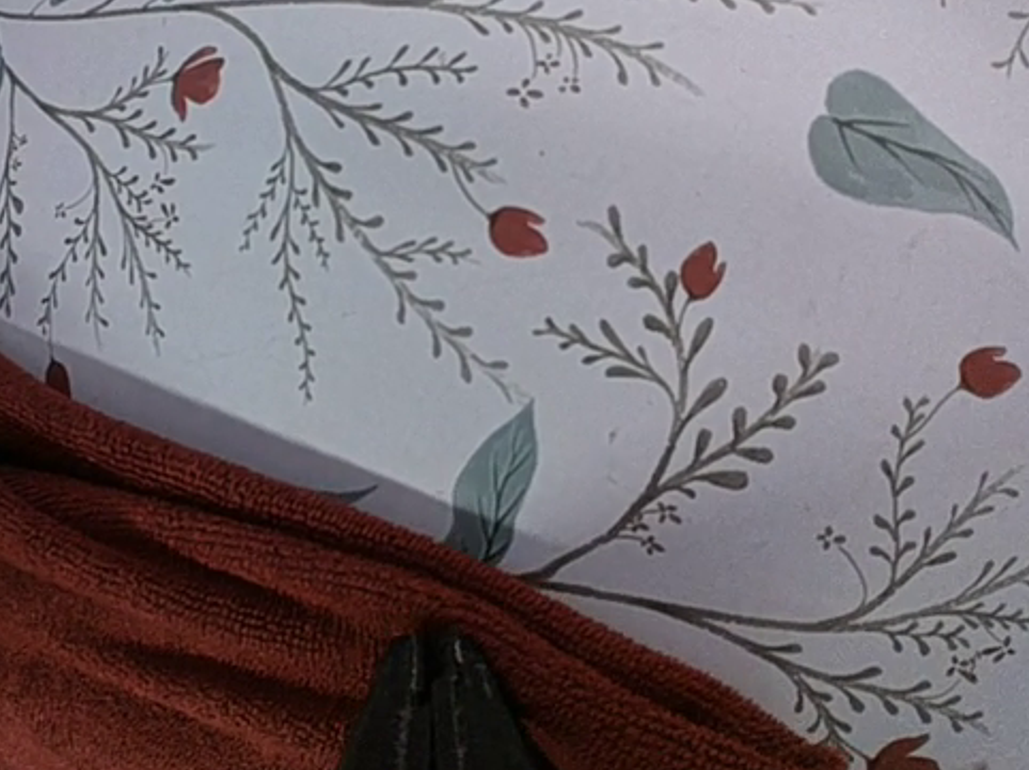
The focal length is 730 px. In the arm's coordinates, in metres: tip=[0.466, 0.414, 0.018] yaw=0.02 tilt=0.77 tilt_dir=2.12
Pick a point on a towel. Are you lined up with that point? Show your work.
Towel: pixel (127, 619)
Going straight down, the gripper lands at: (454, 647)
Offset right in the picture ≈ -0.057 m
Offset up in the picture ≈ -0.001 m
Picture right, in the arm's axes = (cos(yaw), sin(yaw)) = (cos(0.02), sin(0.02)) = (1.000, 0.020)
Picture up, in the arm's axes = (-sin(yaw), cos(yaw)) = (-0.020, 1.000)
Move = offset right × picture right + offset up × picture up = -0.057 × (1.000, 0.020) + (-0.001) × (-0.020, 1.000) = (-0.057, -0.002) m
Goal = tip + move = (0.466, 0.414) + (-0.057, -0.002) = (0.409, 0.412) m
Length of the move = √((-0.057)² + (-0.002)²) = 0.057 m
Lined up (within 0.02 m)? 0.057 ≥ 0.02, so no
